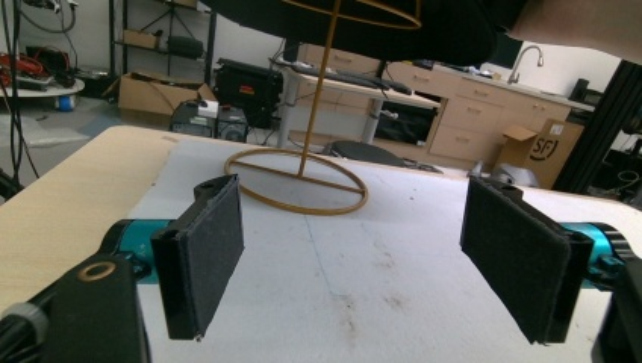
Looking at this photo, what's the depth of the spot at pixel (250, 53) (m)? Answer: 2.90 m
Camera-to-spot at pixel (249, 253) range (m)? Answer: 0.23 m
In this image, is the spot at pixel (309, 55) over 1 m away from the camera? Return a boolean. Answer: true
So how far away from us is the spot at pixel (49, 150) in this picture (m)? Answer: 1.67 m
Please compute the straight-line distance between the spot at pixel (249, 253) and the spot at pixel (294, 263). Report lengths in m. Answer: 0.03 m
